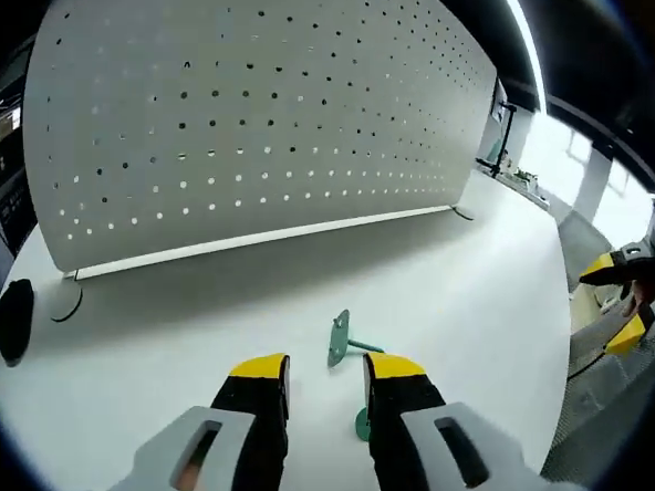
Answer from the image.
Give the 3D distance separating pixel (x=313, y=384) and pixel (x=262, y=92). I need it in millimeters. Roughly is fine.
=> 225
Which is nearest the camera out of pixel (x=313, y=384) and pixel (x=424, y=198)?
=> pixel (x=313, y=384)
Order pixel (x=278, y=207) and pixel (x=472, y=155) by distance to the camera: which is closest?
=> pixel (x=278, y=207)
Q: distance between pixel (x=424, y=198) and pixel (x=278, y=207), in millimeters? Roughly is fine.
=> 279
In this picture, how far from the camera is pixel (x=280, y=76), in millimeters? Roughly is fine.
=> 159
Estimate how far from the lens pixel (x=146, y=196) is. I need it in millimeters. Roughly is fine.
=> 152
